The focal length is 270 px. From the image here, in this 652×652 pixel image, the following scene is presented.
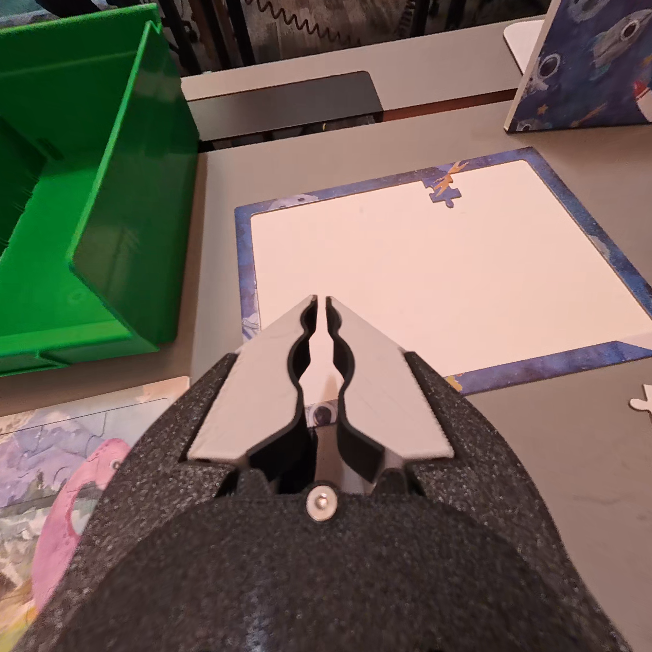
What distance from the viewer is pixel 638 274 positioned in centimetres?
20.5

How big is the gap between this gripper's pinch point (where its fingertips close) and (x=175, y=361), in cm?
13.3

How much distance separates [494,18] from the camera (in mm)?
1649

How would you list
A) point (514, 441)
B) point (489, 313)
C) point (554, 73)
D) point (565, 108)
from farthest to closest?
point (565, 108), point (554, 73), point (489, 313), point (514, 441)

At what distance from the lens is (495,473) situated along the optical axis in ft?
0.198

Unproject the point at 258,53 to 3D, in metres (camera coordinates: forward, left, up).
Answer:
(1.784, 0.437, 1.778)

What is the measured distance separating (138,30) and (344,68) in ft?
0.785

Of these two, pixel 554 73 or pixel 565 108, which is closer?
pixel 554 73

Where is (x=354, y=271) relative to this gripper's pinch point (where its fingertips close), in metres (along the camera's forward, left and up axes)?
(0.075, -0.024, 0.031)

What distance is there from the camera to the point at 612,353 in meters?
0.183

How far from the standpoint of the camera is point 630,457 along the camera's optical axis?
0.158 meters

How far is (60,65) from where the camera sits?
26.0cm

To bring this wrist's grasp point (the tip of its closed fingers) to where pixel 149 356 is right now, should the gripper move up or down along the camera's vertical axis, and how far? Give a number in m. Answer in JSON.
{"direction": "down", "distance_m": 0.038}

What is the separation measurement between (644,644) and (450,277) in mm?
213

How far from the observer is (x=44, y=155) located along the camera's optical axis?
0.320 m

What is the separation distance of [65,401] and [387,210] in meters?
0.301

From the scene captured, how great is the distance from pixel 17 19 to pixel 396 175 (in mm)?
4268

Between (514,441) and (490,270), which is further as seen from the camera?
(490,270)

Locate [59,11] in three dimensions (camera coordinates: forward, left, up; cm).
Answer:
(136.0, 132.4, 156.5)

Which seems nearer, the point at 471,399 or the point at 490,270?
the point at 471,399

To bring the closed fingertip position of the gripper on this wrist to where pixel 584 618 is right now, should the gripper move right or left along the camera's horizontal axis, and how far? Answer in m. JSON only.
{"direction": "right", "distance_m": 0.039}

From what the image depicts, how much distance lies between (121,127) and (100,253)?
0.086 metres

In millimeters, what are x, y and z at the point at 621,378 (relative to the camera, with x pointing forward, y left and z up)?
(176, -190, -34)

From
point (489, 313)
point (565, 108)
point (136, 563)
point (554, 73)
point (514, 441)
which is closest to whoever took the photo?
point (136, 563)

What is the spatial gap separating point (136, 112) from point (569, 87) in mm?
364

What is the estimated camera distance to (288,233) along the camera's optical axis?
25.1 cm

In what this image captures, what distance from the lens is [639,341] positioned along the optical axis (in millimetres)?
185
